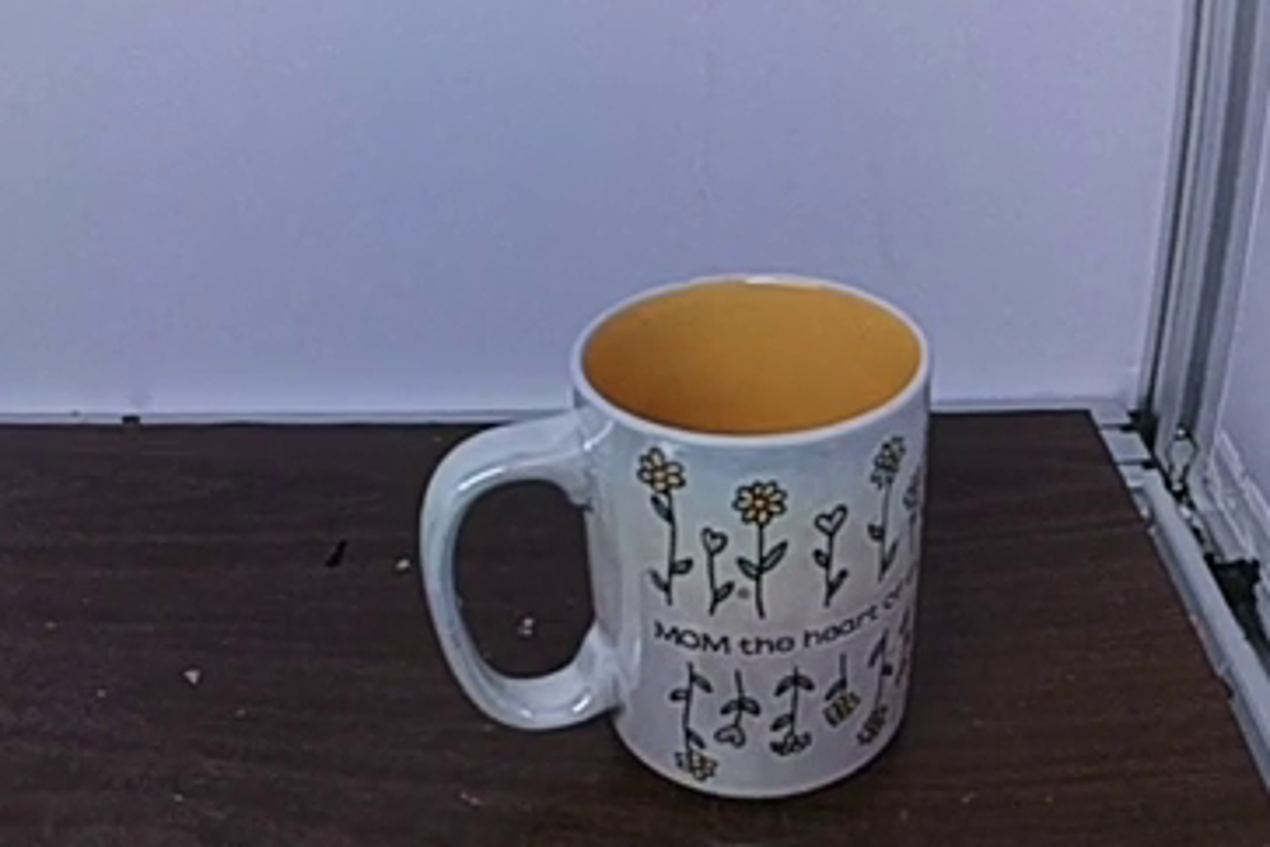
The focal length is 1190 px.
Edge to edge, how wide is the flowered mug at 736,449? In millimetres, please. approx. 118 millimetres
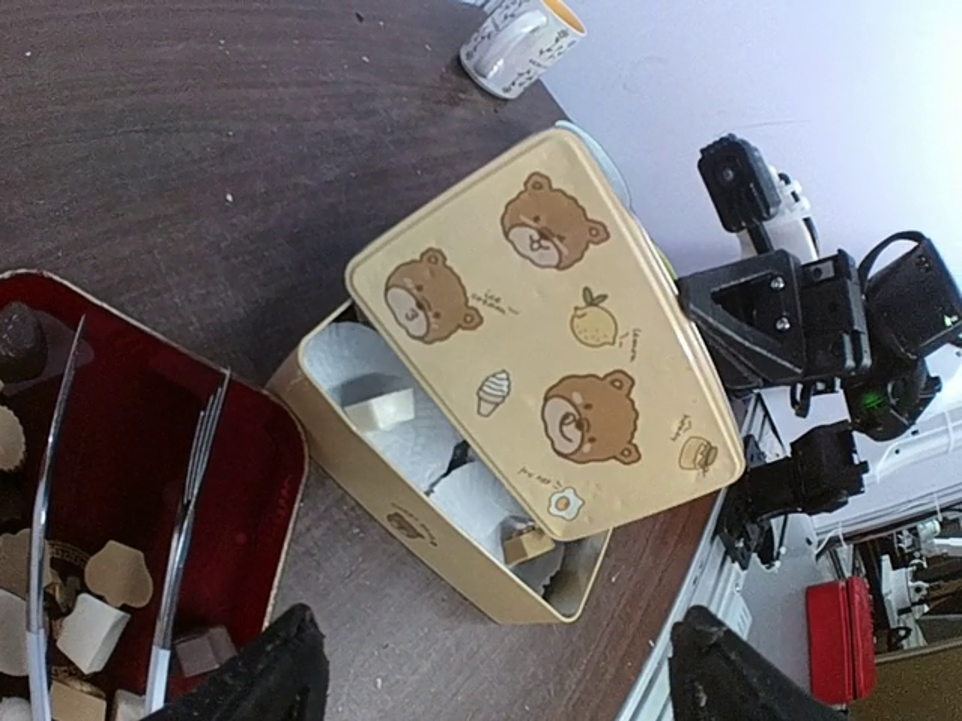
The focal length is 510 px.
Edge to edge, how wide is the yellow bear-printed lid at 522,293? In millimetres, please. approx. 112 millimetres
